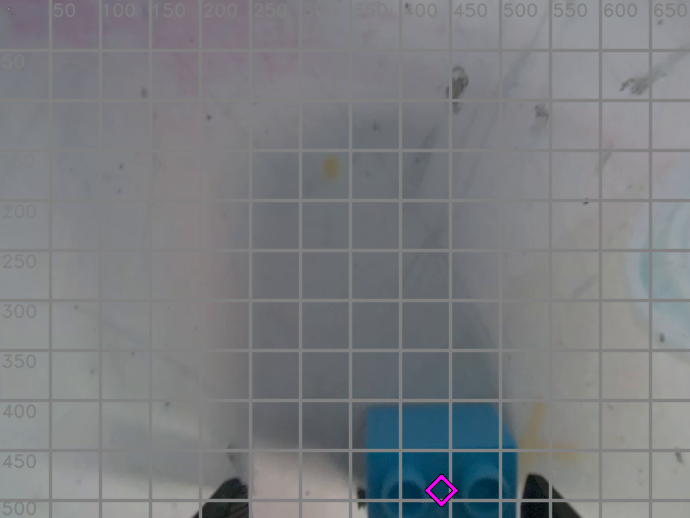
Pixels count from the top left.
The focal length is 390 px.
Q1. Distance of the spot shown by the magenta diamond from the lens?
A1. 8.3 cm.

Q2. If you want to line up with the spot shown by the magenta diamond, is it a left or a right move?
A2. Right.

